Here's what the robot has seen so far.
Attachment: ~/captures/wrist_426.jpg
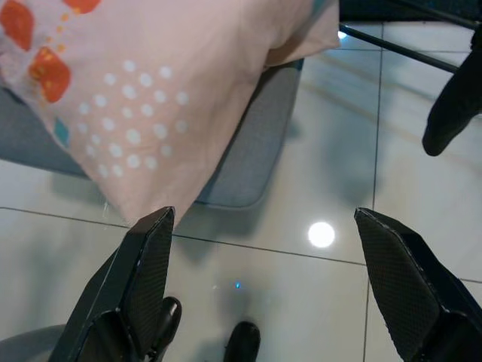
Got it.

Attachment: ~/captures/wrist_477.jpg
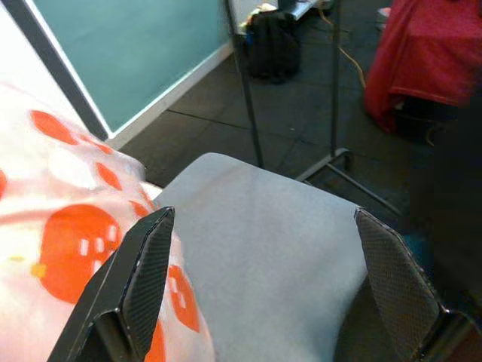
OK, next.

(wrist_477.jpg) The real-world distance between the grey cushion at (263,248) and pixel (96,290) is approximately fifty-one centimetres.
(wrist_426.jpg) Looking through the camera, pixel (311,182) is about eighty-four centimetres away.
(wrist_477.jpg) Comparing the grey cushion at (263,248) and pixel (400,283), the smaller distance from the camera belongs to pixel (400,283).
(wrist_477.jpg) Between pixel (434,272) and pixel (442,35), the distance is one hundred ten centimetres.
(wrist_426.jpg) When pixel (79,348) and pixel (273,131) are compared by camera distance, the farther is pixel (273,131).
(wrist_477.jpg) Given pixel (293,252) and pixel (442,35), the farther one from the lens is pixel (442,35).
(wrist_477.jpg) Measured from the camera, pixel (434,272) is eight centimetres away.
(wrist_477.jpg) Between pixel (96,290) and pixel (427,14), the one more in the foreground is pixel (96,290).
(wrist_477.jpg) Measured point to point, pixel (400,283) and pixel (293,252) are forty-nine centimetres apart.
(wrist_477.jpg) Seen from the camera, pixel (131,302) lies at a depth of seven centimetres.
